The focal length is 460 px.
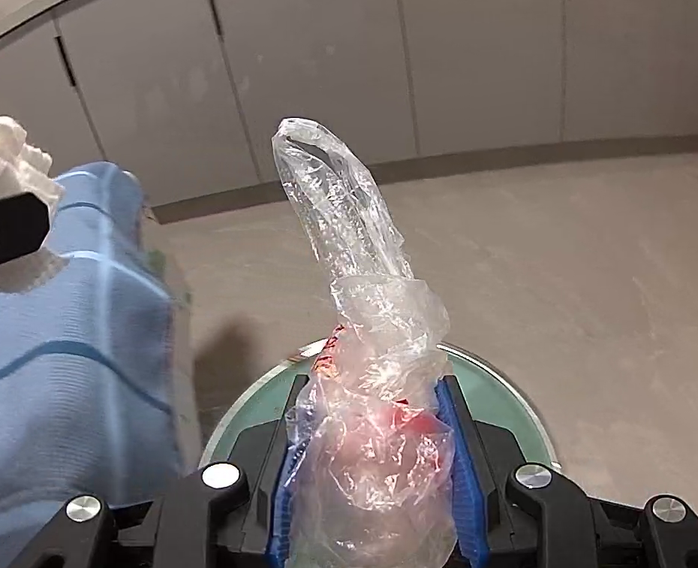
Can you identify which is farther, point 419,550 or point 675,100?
point 675,100

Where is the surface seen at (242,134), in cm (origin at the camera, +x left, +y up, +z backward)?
(27.4, 37.8, -112.4)

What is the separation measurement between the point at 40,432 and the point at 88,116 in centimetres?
116.0

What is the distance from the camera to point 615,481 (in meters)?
0.56

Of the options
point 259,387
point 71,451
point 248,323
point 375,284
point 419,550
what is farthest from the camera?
point 248,323

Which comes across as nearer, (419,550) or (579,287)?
(419,550)

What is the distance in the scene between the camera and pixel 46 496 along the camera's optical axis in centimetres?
14.9

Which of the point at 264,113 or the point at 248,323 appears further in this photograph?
the point at 264,113

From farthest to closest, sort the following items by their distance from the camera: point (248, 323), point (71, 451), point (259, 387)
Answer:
point (248, 323) > point (259, 387) > point (71, 451)

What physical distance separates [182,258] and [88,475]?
1.06 m

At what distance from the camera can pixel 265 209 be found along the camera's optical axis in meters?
1.27

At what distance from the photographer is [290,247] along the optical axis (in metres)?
1.12

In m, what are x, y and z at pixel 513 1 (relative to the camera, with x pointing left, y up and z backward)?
(-0.377, 0.658, -0.887)

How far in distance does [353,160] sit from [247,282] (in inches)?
36.44

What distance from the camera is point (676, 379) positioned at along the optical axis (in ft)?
2.13

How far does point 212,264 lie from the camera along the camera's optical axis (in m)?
1.13

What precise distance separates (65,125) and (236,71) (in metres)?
0.53

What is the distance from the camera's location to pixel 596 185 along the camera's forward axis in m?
1.09

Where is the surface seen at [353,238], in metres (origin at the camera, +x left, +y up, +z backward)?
(-0.002, 0.014, -0.145)

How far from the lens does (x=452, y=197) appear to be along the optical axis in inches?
45.50

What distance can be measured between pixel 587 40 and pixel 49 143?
58.32 inches

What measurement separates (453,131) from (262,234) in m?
0.56

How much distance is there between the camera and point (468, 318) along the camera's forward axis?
0.85m
